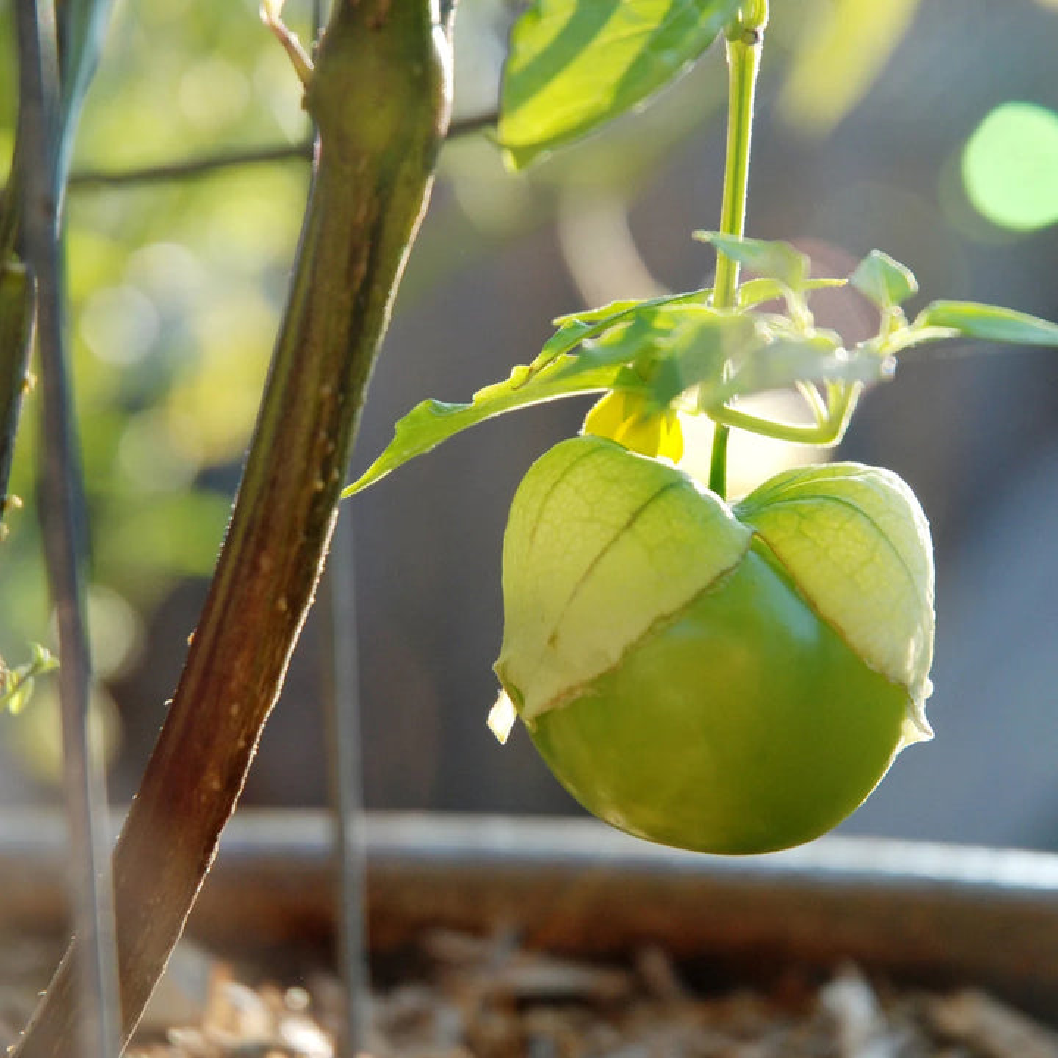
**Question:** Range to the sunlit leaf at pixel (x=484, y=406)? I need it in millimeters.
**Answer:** It's 214 mm away.

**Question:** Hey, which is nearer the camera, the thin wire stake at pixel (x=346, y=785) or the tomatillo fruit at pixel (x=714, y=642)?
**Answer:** The tomatillo fruit is closer to the camera.

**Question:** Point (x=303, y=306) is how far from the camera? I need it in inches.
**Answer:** Close to 8.6 in.

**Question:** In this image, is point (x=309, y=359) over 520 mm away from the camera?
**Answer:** Nope

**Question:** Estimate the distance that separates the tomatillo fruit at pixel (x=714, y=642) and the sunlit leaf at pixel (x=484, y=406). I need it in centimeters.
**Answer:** That's roughly 3.5 cm.

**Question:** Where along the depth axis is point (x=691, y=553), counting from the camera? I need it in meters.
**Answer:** 0.224 m from the camera.

